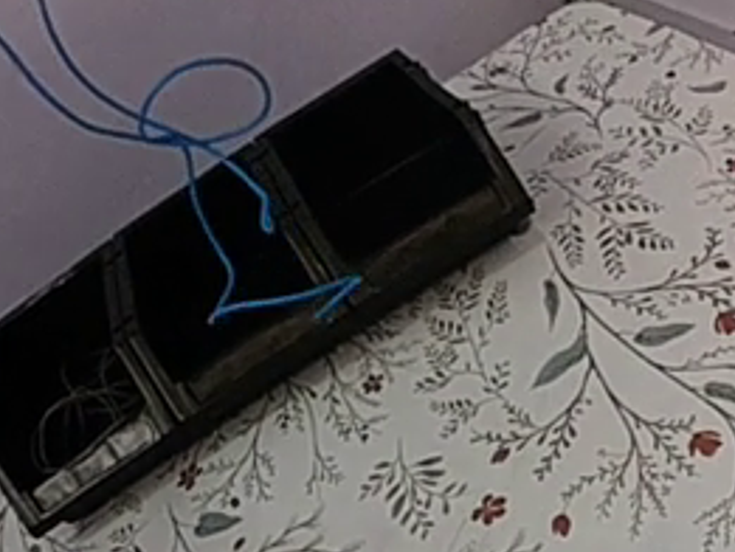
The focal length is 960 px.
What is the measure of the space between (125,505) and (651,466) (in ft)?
1.078

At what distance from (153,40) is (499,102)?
0.903 ft

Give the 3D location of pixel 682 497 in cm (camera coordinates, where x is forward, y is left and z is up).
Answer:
(39.1, -13.6, -9.4)

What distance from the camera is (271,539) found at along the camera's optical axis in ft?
1.614

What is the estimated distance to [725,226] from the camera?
501mm

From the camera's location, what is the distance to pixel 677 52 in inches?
25.81

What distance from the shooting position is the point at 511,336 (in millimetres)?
518

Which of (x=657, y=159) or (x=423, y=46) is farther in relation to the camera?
(x=423, y=46)

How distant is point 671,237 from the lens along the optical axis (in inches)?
20.32

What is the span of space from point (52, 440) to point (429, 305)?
0.259 m

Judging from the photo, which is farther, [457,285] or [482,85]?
[482,85]

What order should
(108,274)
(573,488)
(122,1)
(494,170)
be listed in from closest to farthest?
(573,488), (494,170), (108,274), (122,1)

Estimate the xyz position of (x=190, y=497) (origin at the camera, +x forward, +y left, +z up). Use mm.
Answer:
(549, 105, -128)

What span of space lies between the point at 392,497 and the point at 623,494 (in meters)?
0.122

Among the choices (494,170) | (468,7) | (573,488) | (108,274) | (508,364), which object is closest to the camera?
(573,488)

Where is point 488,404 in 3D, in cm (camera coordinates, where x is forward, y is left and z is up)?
(49.1, -6.3, -6.6)

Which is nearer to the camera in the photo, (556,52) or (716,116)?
(716,116)

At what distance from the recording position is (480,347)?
52.3 cm

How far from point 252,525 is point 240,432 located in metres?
0.077

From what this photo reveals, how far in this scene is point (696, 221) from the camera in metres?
0.515

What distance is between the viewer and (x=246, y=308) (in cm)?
64.8

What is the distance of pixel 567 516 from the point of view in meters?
0.414

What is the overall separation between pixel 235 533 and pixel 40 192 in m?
0.382
